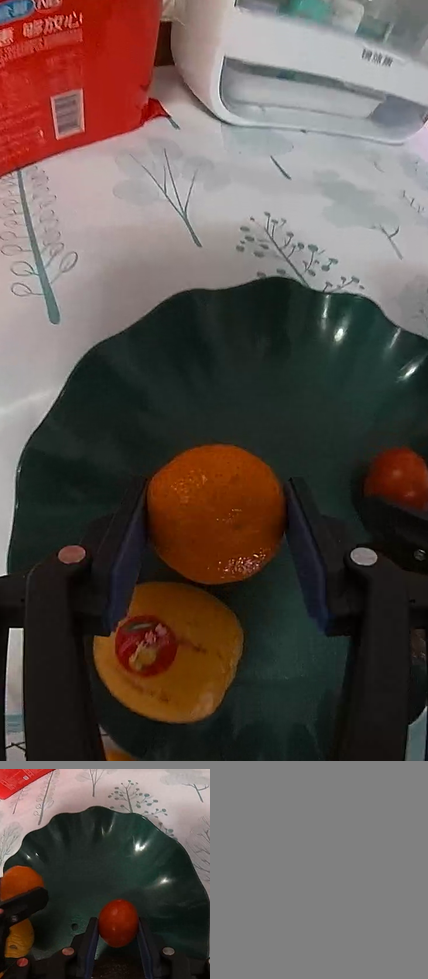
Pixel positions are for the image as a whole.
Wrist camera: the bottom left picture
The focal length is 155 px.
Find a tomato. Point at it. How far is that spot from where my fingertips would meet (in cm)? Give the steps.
Where the fingertips would meet: pixel (118, 923), depth: about 12.9 cm
Tomato: pixel (118, 926), depth: about 10.5 cm
Forward = object depth - fingertip depth = 10.5 - 12.9 = -2.4 cm
Right of the fingertips: about 0.0 cm
Down from the fingertips: about -0.5 cm
Total distance = sqrt(forward^2 + right^2 + down^2) = sqrt((-2.4)^2 + 0.0^2 + (-0.5)^2) = 2.5 cm
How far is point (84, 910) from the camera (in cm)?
14.3
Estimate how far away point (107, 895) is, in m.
0.14
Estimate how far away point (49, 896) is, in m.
0.16
